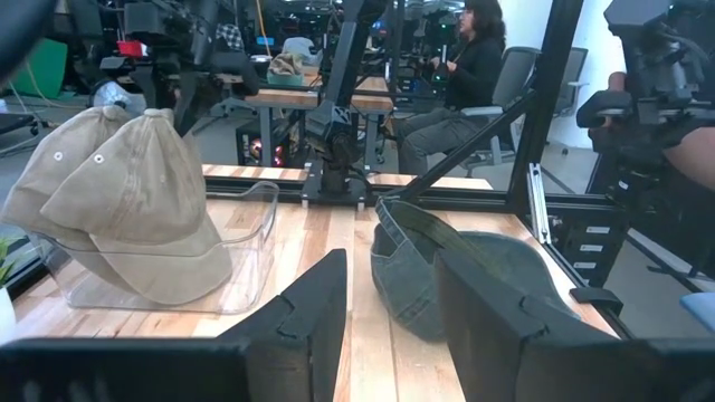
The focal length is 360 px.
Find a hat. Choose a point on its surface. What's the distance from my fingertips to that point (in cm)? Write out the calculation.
Where the fingertips would meet: at (393, 267), depth ≈ 11.0 cm
Hat: at (130, 197), depth ≈ 36.5 cm
Ahead = object depth − fingertip depth = 36.5 − 11.0 = 25.5 cm
Right of the fingertips ≈ -24.4 cm
Down from the fingertips ≈ -2.6 cm
Distance = √(ahead² + right² + down²) = √(25.5² + (-24.4)² + (-2.6)²) = 35.4 cm
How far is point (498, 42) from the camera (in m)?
2.040
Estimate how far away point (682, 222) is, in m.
2.113
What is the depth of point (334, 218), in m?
0.668
